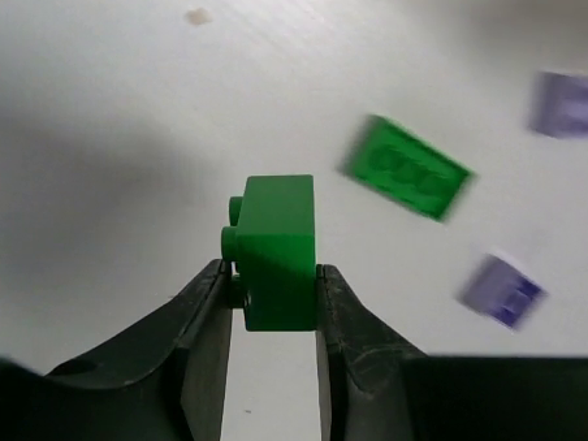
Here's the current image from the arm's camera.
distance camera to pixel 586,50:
11 inches.
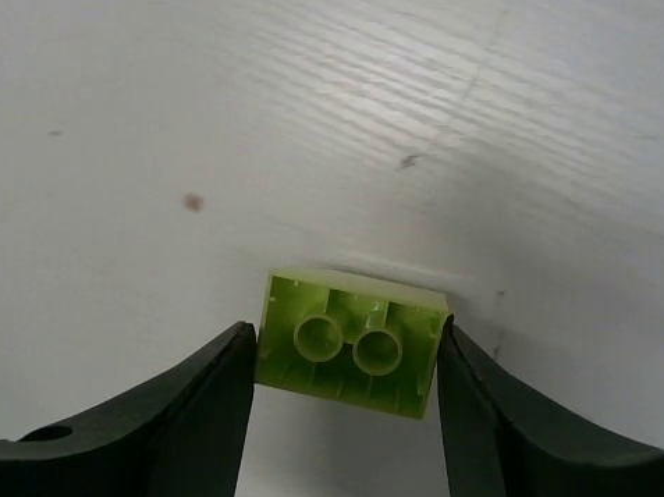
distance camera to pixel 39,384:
8 inches.
